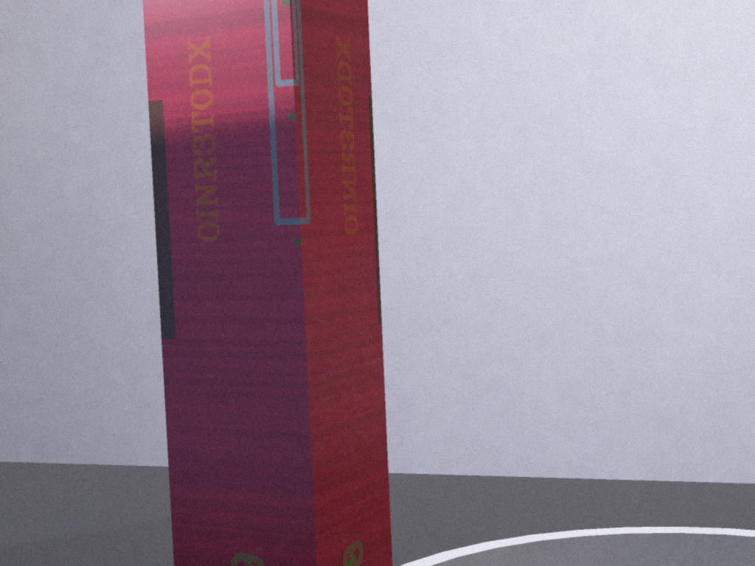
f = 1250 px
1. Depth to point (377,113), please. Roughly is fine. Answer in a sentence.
Measured from the camera, point (377,113) is 2.8 m away.
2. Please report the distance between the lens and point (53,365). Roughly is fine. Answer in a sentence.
From the lens, point (53,365) is about 3.2 m away.
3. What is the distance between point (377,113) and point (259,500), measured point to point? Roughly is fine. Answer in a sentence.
The direct distance between point (377,113) and point (259,500) works out to 2.5 m.
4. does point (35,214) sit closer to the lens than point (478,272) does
Nope.
